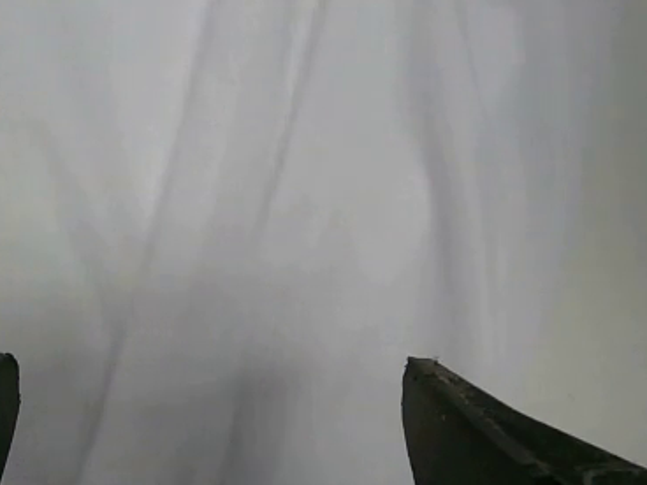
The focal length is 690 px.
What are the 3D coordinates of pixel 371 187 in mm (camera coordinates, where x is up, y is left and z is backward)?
(19, -16, -243)

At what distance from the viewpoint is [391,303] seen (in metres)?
0.25

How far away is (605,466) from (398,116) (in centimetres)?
16.9

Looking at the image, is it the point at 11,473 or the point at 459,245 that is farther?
the point at 459,245

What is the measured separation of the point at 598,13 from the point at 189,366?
18.9cm

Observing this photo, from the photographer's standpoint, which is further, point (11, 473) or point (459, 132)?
point (459, 132)

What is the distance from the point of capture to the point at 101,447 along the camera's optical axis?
22.3 cm

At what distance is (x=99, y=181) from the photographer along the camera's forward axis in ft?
0.70

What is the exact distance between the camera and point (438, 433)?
124 mm

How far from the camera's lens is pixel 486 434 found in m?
0.10

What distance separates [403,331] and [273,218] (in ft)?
0.21

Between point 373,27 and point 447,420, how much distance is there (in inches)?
6.11

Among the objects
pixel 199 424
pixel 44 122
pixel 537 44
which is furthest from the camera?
pixel 537 44

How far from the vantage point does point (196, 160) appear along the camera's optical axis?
0.22 meters

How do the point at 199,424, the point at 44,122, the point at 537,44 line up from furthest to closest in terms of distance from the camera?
the point at 537,44, the point at 199,424, the point at 44,122

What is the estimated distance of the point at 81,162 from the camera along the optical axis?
0.695ft

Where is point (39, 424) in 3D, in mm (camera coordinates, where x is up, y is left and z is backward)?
(-60, 94, -215)

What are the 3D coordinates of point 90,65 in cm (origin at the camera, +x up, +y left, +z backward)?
(5.5, 7.2, -21.0)

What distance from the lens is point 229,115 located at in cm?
22.5

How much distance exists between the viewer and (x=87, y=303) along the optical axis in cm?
21.6

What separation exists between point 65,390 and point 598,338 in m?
0.20

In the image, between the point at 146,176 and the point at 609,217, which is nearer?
the point at 146,176

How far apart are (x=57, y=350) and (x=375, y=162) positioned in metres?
0.12
